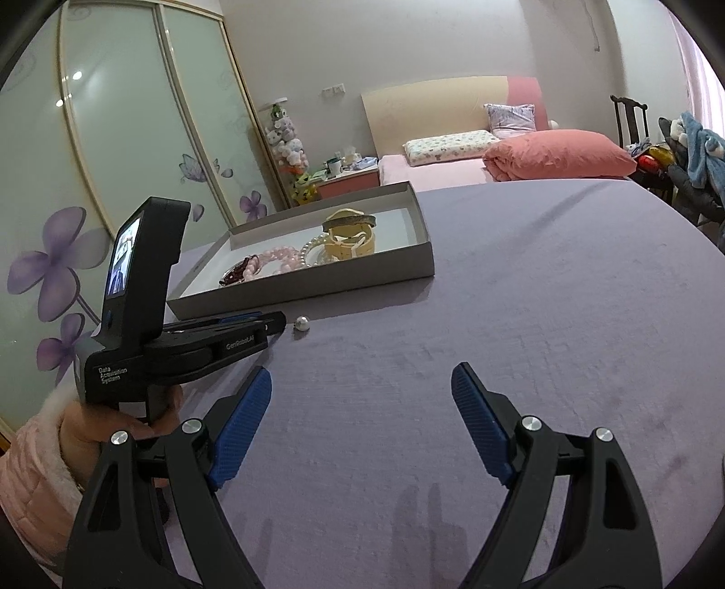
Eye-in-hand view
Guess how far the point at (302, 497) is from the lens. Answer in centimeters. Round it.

12

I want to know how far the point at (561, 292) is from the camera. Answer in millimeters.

188

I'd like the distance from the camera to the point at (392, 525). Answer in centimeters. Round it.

10

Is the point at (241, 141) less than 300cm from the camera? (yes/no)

yes

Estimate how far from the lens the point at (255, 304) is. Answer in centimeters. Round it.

28

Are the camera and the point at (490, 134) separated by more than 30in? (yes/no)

yes

